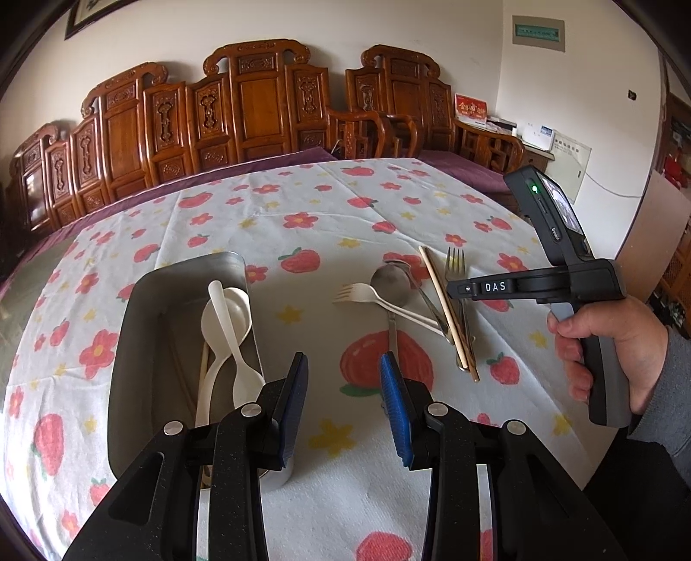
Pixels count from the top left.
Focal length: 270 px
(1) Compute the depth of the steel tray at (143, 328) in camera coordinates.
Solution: 20.1 cm
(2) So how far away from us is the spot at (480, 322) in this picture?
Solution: 25.5 cm
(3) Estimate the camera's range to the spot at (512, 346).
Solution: 23.1 cm
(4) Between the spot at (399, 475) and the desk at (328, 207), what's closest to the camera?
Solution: the spot at (399, 475)
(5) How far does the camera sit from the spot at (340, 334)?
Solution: 24.2 cm
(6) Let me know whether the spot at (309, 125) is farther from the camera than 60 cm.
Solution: yes
